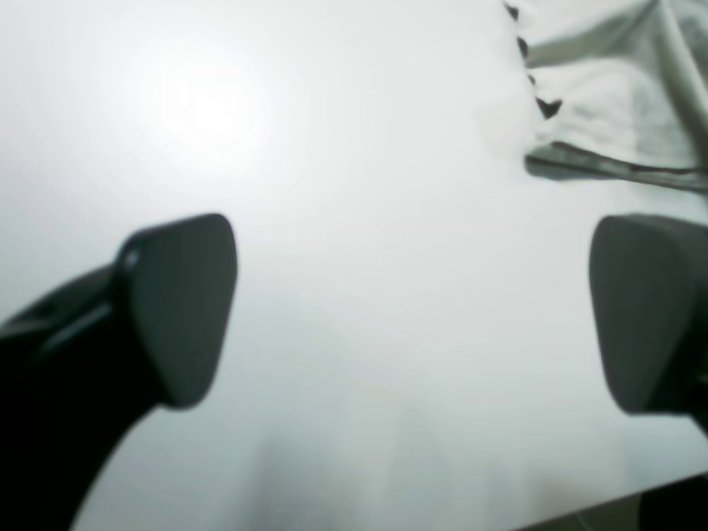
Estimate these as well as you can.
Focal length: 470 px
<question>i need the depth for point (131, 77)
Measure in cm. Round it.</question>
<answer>21 centimetres</answer>
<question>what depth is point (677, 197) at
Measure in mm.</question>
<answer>246 millimetres</answer>
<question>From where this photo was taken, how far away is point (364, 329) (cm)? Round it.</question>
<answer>21 centimetres</answer>
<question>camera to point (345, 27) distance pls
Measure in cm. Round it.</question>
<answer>23 centimetres</answer>
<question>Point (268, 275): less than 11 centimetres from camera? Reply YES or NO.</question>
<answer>NO</answer>
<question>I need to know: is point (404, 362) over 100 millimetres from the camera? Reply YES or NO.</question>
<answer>YES</answer>
